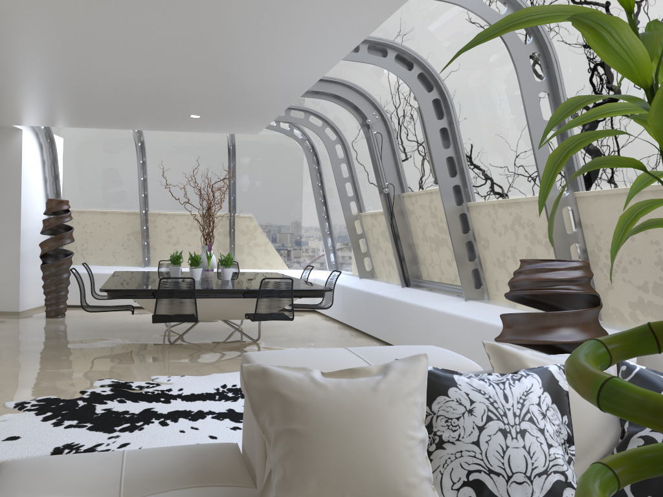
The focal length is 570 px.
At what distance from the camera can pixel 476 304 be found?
225 inches

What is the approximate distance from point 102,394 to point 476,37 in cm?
487

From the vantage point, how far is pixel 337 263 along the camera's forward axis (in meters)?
10.7

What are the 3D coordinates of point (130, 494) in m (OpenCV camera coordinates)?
(-0.67, 0.82, 1.92)

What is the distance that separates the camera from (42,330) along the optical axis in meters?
7.68

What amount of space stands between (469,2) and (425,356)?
316 cm

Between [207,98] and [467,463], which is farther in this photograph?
[207,98]

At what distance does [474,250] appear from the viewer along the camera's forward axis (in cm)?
594

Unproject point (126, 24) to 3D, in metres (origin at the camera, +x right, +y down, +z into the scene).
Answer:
(-1.54, -1.69, 4.32)

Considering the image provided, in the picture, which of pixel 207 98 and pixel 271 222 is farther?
pixel 271 222

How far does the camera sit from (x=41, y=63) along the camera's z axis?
17.6ft

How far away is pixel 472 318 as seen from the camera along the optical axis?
532 cm

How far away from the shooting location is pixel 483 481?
1668 mm

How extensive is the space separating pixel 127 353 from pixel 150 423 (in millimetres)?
2589

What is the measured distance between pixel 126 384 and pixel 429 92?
3.96 meters

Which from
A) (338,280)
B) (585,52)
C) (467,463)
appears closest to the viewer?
(467,463)

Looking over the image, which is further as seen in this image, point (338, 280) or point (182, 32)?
point (338, 280)

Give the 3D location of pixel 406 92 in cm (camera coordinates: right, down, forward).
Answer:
(84, -173, 636)

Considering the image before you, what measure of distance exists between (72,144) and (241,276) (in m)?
4.23

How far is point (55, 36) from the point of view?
15.2ft

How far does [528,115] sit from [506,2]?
84cm

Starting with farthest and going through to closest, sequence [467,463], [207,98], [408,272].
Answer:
[408,272]
[207,98]
[467,463]

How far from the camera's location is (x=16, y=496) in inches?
71.6
